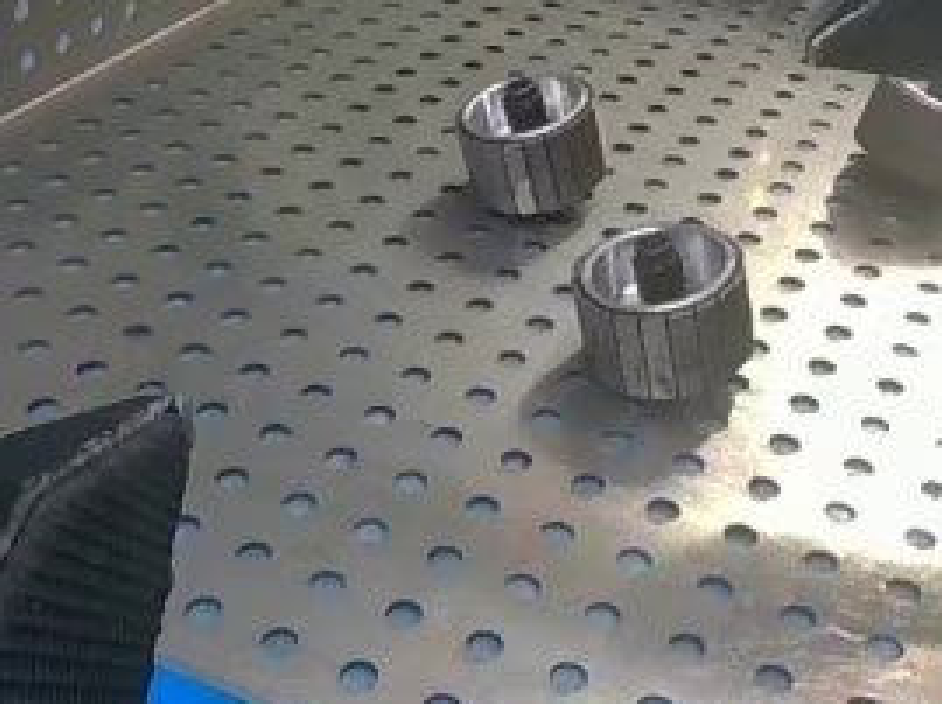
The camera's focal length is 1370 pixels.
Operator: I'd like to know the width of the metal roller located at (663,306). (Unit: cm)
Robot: 3.3 cm.
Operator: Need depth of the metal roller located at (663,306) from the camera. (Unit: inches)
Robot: 10.6 in.
